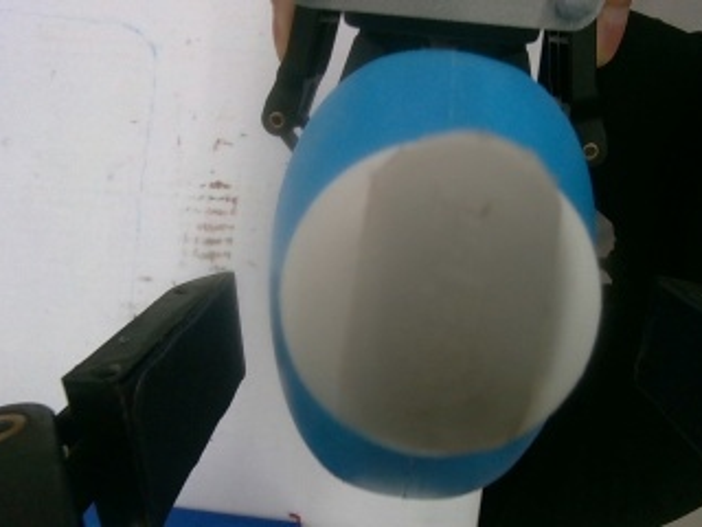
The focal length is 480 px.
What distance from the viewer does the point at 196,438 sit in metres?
0.100

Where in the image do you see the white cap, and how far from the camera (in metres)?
(442, 319), 0.059 metres

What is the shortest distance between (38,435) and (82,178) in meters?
0.377

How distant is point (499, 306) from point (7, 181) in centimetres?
45.9

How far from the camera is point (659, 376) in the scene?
9.9cm

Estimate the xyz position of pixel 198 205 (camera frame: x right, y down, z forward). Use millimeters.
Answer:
(-120, -46, 390)

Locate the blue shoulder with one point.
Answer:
(431, 99)

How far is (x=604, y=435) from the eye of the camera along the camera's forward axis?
46.2cm

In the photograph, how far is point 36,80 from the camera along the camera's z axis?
401 mm

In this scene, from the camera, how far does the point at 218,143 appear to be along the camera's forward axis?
1.274ft

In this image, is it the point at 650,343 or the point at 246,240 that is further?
the point at 246,240

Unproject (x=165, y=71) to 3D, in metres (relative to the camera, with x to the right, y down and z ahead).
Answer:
(-0.147, -0.153, 0.392)

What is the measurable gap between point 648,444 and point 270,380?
1.208 ft

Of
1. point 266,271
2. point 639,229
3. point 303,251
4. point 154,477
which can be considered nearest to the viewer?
point 303,251

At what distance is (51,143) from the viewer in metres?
0.400

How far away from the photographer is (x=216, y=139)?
15.29 inches

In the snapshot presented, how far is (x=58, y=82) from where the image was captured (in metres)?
0.399

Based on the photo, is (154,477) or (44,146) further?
(44,146)

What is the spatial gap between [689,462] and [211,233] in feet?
1.610
